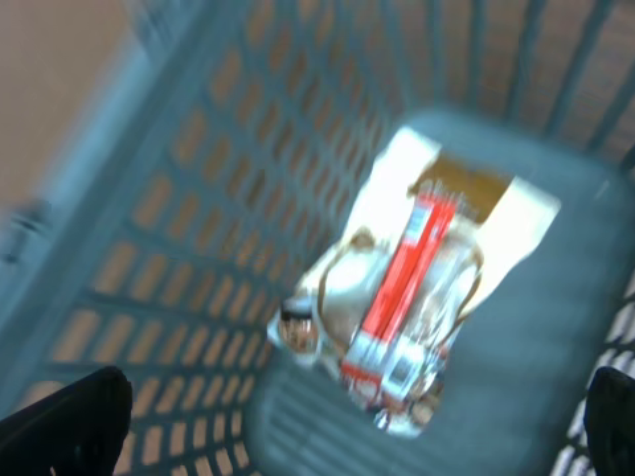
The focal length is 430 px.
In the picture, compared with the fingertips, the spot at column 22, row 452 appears lower.
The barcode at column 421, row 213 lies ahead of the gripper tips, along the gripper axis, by 10 in.
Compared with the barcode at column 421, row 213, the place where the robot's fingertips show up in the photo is lower.
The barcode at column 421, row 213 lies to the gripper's right.
